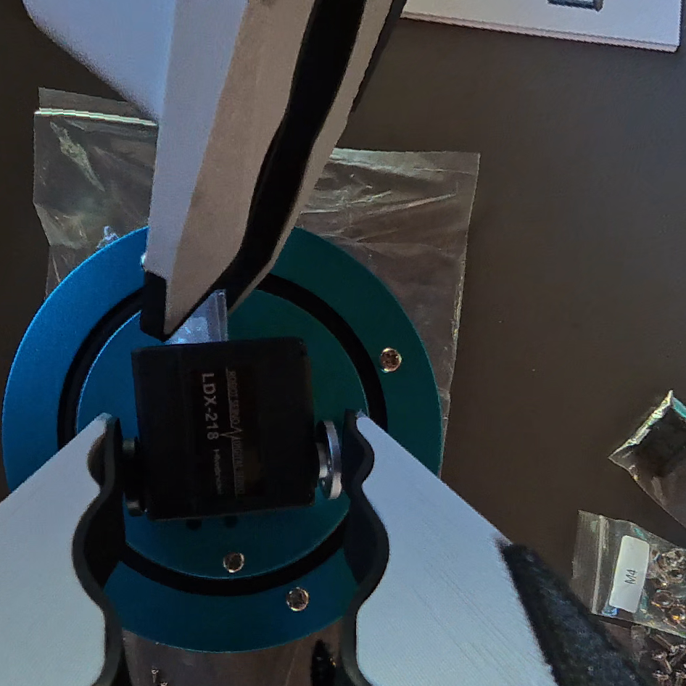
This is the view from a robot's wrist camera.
Can you tell me which is farther away, the surface at (254, 296) or the surface at (399, 229)?
[1] the surface at (399, 229)
[2] the surface at (254, 296)
1
Does the camera see the brown worktop @ (599, 234) at a greater distance than the surface at (166, 386)?
[1] Yes
[2] No
1
Need depth of the surface at (504, 153) from the camera.
[1] 14.1 cm
[2] 28.4 cm
2
Check which of the surface at (30, 49) and the surface at (423, 613) is farther from the camera.
[1] the surface at (30, 49)
[2] the surface at (423, 613)
1
What is the true 3D distance from the brown worktop @ (599, 234) to the surface at (166, 386)?
[1] 46.4 cm
[2] 21.6 cm
[3] 99.4 cm
2
